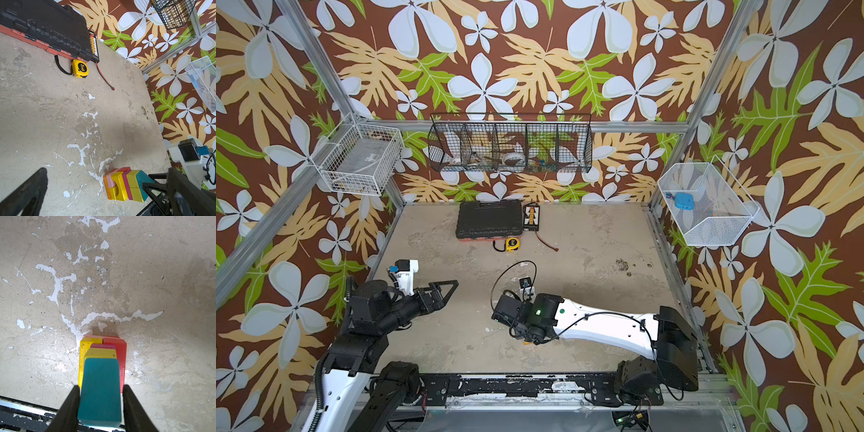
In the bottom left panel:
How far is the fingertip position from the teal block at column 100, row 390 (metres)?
about 0.006 meters

